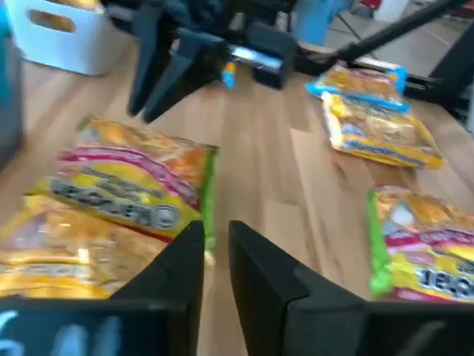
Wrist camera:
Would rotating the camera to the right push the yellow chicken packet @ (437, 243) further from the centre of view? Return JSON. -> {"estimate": "no"}
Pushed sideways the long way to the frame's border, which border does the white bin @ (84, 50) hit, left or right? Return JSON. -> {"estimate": "right"}
